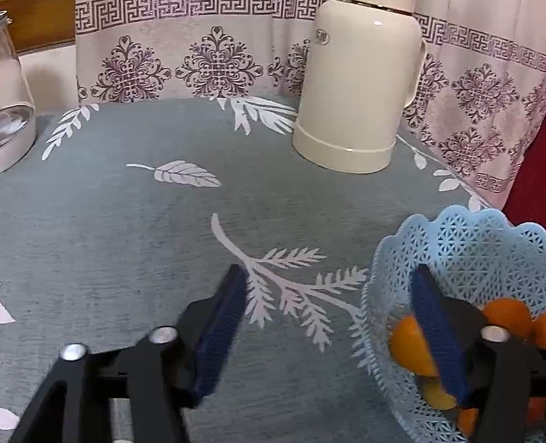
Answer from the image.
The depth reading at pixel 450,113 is 26.3 inches.
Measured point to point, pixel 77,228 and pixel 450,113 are 30.4 inches apart.
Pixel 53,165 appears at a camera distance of 12.5 inches.
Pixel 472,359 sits 2.6 inches from the camera.
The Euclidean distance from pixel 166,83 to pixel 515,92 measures 33.2 inches.
